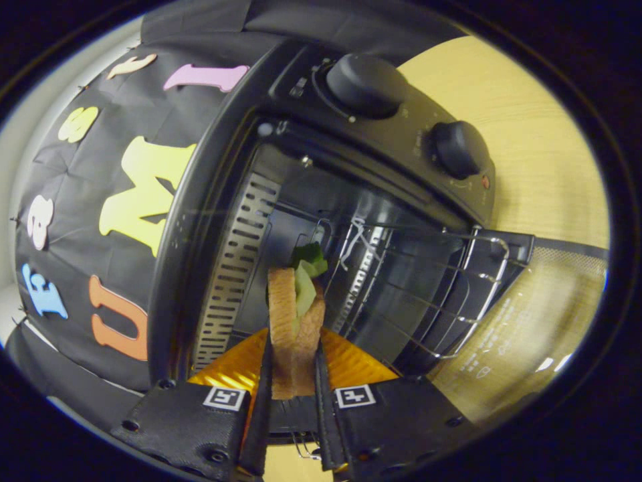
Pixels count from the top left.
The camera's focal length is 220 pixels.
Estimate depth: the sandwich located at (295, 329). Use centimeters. 11.0 cm
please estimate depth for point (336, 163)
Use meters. 0.088 m
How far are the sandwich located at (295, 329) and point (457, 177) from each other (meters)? 0.129 m
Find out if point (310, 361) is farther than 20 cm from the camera no
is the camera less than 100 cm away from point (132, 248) yes
